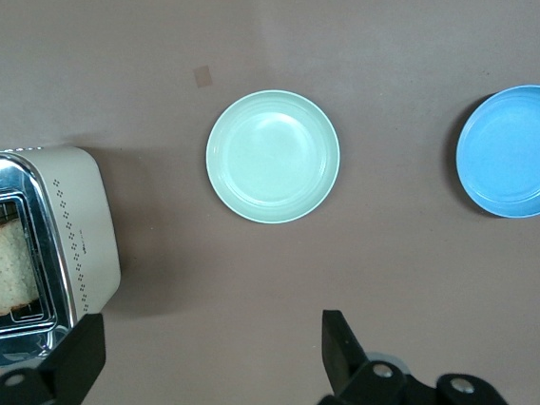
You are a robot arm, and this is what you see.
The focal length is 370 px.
Does the cream toaster lie within pixel columns width / 2 to width?
no

Which way should the cream toaster be pushed to move it toward the nearest side edge of the photo, left or right?
left

